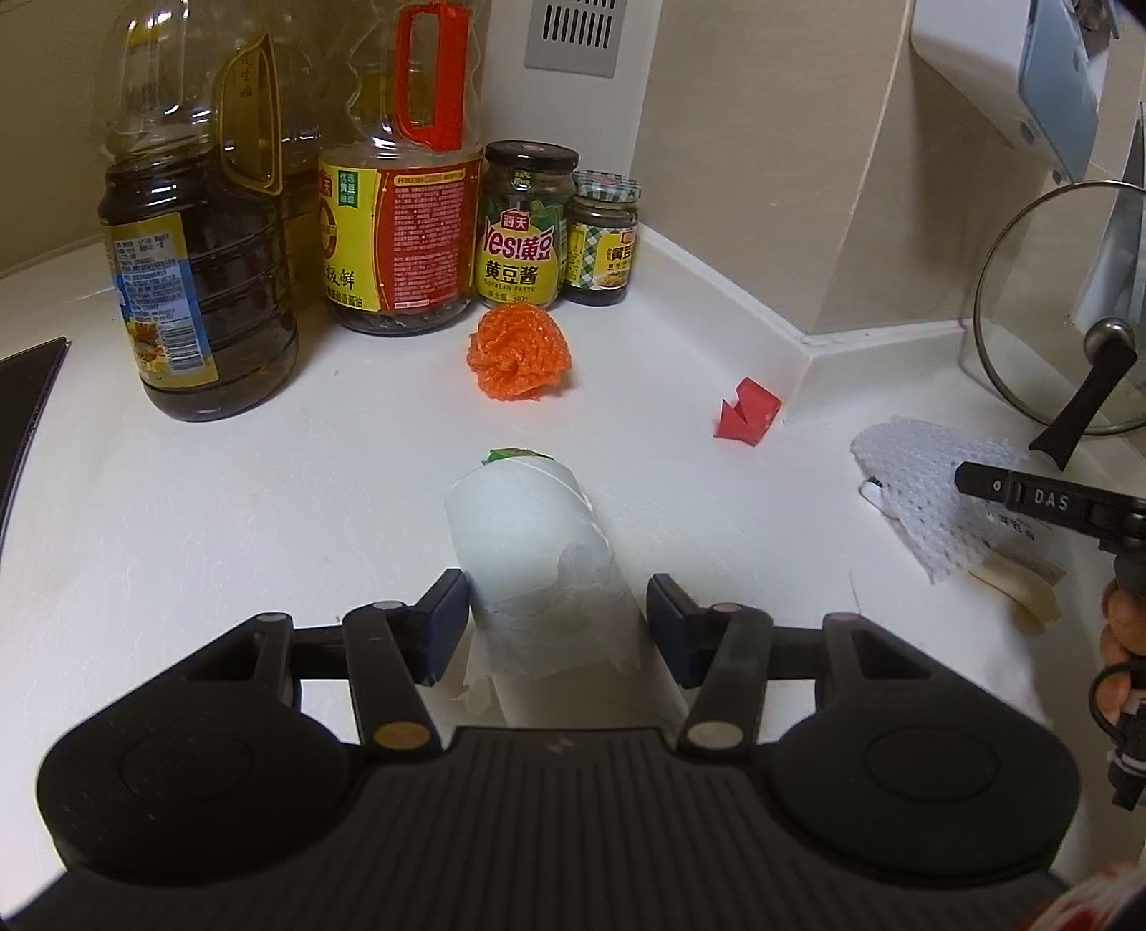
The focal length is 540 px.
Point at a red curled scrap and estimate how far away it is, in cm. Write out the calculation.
Pixel: (748, 415)
Edge pixels: (729, 439), (765, 387)
Size in pixels = sqrt((765 - 729)**2 + (439 - 387)**2) = 63 px
Real size ~ 3.8 cm
Distance from the camera = focal length * real size / size in pixels = 540 * 3.8 / 63 = 32.6 cm
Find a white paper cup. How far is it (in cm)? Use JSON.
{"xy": [529, 529], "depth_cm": 16.2}
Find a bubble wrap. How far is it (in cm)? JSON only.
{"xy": [916, 473], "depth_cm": 29.0}
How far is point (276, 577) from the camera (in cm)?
20.5
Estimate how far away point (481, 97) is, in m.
0.329
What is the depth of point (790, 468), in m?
0.303
